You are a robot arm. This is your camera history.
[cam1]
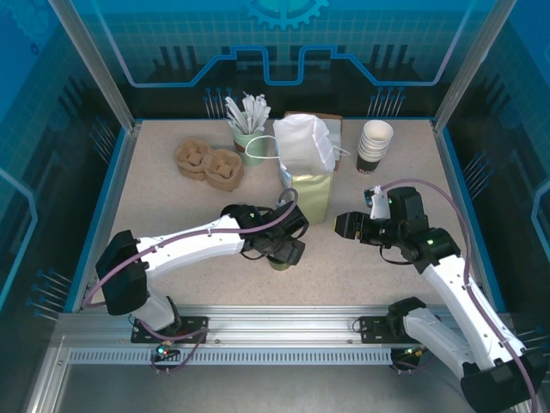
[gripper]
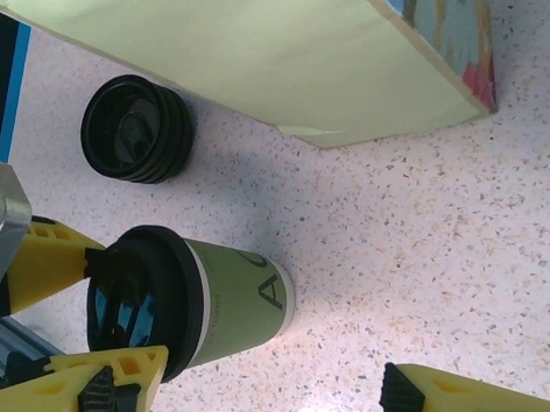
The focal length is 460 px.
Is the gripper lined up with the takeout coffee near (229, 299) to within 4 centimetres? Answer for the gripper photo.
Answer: No
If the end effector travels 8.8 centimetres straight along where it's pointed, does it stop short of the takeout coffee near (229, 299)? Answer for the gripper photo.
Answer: Yes
